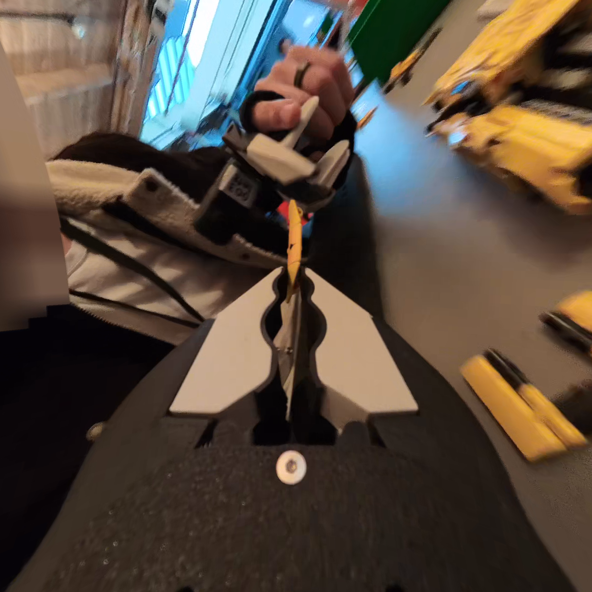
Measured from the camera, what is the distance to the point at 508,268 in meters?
0.158

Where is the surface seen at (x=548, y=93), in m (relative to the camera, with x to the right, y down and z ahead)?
(0.156, -0.125, 0.154)

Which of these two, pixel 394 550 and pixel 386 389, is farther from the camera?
pixel 386 389

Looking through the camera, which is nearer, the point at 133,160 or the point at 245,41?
the point at 133,160

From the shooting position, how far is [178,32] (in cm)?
375.3

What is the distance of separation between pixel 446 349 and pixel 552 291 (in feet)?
0.205

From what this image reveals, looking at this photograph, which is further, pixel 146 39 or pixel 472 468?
pixel 146 39

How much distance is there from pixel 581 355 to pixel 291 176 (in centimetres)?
17.0

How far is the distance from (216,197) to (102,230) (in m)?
0.158

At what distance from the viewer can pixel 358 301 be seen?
0.783 ft

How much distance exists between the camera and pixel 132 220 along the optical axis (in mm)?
310

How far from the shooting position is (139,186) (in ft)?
0.943

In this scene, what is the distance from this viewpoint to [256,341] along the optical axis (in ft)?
0.278

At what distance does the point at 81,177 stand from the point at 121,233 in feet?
0.228

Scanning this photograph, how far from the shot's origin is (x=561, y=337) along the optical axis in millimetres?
121

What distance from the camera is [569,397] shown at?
10.6cm

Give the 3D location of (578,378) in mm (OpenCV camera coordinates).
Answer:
(127, 37, 111)

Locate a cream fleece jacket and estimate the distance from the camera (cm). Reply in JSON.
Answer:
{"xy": [134, 198], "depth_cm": 29.3}
